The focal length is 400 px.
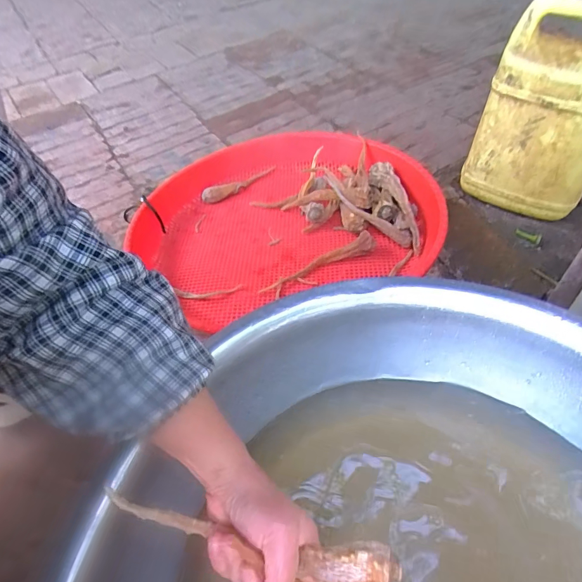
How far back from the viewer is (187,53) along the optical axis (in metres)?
1.373

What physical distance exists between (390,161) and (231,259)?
0.331 m

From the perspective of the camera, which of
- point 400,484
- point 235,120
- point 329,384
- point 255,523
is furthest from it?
point 235,120

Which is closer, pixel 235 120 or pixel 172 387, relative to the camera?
pixel 172 387

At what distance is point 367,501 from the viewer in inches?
15.54

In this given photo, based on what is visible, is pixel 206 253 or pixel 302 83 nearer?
pixel 206 253

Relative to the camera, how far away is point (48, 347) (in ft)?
0.832

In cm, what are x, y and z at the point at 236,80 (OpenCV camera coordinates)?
(-16.1, -62.9, 122.1)

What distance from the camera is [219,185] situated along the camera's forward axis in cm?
81.0

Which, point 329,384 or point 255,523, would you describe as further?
point 329,384

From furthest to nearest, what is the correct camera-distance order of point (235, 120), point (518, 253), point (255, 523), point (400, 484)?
1. point (235, 120)
2. point (518, 253)
3. point (400, 484)
4. point (255, 523)

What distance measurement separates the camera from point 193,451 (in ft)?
0.976

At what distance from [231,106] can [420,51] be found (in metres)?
0.564

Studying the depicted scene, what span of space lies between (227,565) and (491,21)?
1.360m

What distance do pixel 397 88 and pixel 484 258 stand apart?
1.873ft

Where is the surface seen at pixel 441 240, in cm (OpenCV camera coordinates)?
(21.4, -7.1, 56.6)

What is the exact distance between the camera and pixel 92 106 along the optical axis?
3.930 feet

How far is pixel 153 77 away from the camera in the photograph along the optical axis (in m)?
1.282

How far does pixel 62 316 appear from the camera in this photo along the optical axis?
257 mm

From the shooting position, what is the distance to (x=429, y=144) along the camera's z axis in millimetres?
842

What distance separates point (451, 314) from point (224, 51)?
4.116 ft

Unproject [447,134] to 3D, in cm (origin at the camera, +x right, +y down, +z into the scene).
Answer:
(33.6, -33.6, 86.5)

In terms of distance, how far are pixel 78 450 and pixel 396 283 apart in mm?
421
